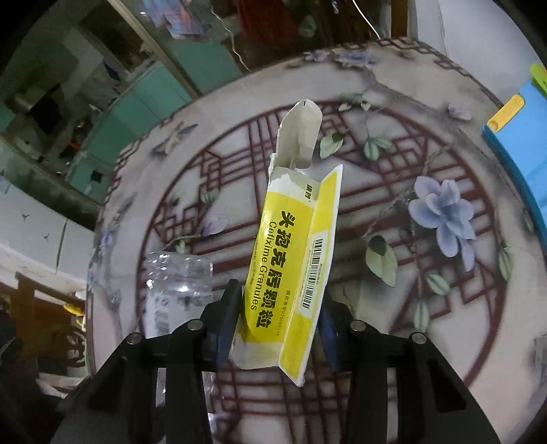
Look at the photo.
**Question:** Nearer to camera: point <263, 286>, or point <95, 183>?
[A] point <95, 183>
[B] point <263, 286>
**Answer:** [B]

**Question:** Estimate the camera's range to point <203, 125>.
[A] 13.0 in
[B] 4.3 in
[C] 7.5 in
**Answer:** [A]

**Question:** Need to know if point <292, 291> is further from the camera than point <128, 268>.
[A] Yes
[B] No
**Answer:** [B]

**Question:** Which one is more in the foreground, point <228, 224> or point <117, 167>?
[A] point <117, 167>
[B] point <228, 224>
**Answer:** [B]

